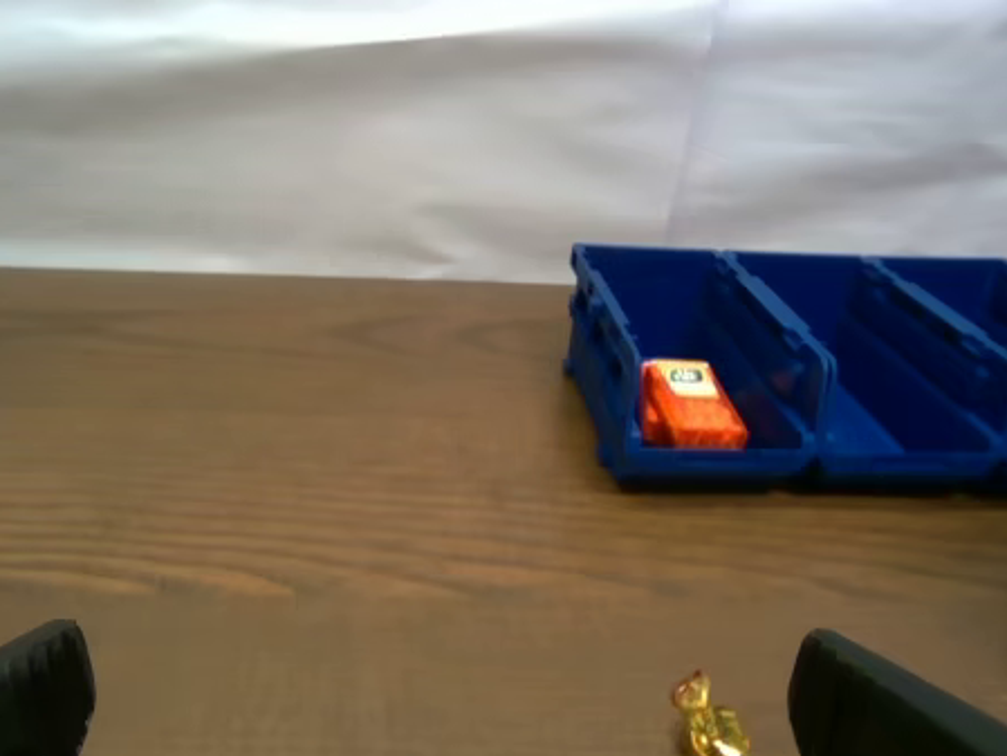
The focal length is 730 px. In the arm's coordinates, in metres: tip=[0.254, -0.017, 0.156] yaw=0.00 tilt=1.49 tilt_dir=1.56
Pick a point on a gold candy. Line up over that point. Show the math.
Gold candy: at (709, 736)
Going straight down, the gripper lands: below the image
Offset right in the image ≈ 0.103 m
Offset up in the image ≈ 0.100 m
Image right, in the arm's axes = (cos(yaw), sin(yaw)) = (cos(0.00), sin(0.00)) = (1.000, 0.000)
Image up, in the arm's axes = (-sin(yaw), cos(yaw)) = (0.000, 1.000)
Move = offset right × image right + offset up × image up = 0.103 × (1.000, 0.000) + 0.100 × (0.000, 1.000) = (0.103, 0.100) m
New position = tip + move = (0.254, -0.017) + (0.103, 0.100) = (0.357, 0.083) m
Length of the move = √(0.103² + 0.100²) = 0.144 m
Lined up to begin with (within 0.02 m)? 0.144 ≥ 0.02, so no
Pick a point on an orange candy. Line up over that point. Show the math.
Orange candy: at (691, 404)
Going straight down, the gripper lands: below the image
Offset right in the image ≈ 0.129 m
Offset up in the image ≈ 0.268 m
Image right, in the arm's axes = (cos(yaw), sin(yaw)) = (cos(0.00), sin(0.00)) = (1.000, 0.000)
Image up, in the arm's axes = (-sin(yaw), cos(yaw)) = (0.000, 1.000)
Move = offset right × image right + offset up × image up = 0.129 × (1.000, 0.000) + 0.268 × (0.000, 1.000) = (0.129, 0.268) m
New position = tip + move = (0.254, -0.017) + (0.129, 0.268) = (0.383, 0.251) m
Length of the move = √(0.129² + 0.268²) = 0.297 m
Lined up to begin with (within 0.02 m)? 0.297 ≥ 0.02, so no
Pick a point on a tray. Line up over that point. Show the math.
Tray: at (891, 369)
Going straight down, the gripper lands: below the image
Offset right in the image ≈ 0.270 m
Offset up in the image ≈ 0.339 m
Image right, in the arm's axes = (cos(yaw), sin(yaw)) = (cos(0.00), sin(0.00)) = (1.000, 0.000)
Image up, in the arm's axes = (-sin(yaw), cos(yaw)) = (0.000, 1.000)
Move = offset right × image right + offset up × image up = 0.270 × (1.000, 0.000) + 0.339 × (0.000, 1.000) = (0.270, 0.339) m
New position = tip + move = (0.254, -0.017) + (0.270, 0.339) = (0.524, 0.322) m
Length of the move = √(0.270² + 0.339²) = 0.433 m
Lined up to begin with (within 0.02 m)? 0.433 ≥ 0.02, so no
